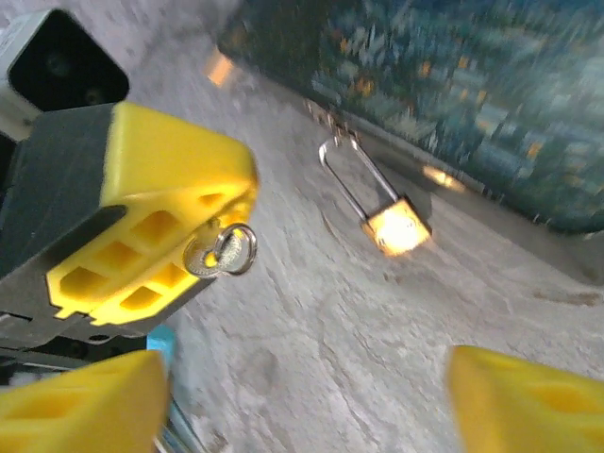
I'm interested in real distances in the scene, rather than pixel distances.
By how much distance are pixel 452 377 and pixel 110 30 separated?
0.706 metres

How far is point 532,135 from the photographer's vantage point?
3.93 inches

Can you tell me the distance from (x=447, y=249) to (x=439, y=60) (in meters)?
0.100

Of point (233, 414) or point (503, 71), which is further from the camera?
point (233, 414)

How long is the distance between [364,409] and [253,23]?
0.749 ft

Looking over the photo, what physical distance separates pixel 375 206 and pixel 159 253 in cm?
15.6

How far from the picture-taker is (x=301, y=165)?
0.925 feet

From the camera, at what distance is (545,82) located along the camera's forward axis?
0.332 feet

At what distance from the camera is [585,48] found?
0.319ft

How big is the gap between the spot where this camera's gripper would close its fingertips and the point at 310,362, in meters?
0.140

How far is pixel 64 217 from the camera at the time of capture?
8.3 cm

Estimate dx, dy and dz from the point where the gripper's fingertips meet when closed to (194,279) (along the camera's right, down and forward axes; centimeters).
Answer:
(-3.5, -1.9, 2.2)

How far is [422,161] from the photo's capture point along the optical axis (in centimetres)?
12.2

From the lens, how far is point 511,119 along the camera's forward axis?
0.105 metres

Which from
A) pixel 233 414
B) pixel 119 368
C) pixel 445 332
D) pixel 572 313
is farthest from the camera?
pixel 233 414

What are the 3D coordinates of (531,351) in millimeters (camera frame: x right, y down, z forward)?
(98, 53, 156)

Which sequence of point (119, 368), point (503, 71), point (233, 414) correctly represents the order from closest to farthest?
point (119, 368) < point (503, 71) < point (233, 414)

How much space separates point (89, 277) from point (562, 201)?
4.82 inches

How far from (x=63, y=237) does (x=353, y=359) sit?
0.551 feet

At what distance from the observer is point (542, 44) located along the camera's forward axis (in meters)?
0.105

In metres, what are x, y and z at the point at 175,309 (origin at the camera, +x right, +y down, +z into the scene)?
(-0.042, 0.027, 0.121)

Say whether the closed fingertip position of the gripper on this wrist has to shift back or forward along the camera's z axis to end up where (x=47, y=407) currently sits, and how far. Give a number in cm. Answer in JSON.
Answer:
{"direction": "back", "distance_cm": 2.1}

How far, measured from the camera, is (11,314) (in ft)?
0.286

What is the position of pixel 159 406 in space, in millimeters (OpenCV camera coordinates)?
(-36, 45, 92)

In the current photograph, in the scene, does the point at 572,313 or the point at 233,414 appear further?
the point at 233,414

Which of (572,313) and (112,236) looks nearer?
(112,236)

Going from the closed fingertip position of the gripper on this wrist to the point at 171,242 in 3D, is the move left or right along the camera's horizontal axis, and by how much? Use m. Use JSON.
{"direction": "left", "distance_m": 0.036}
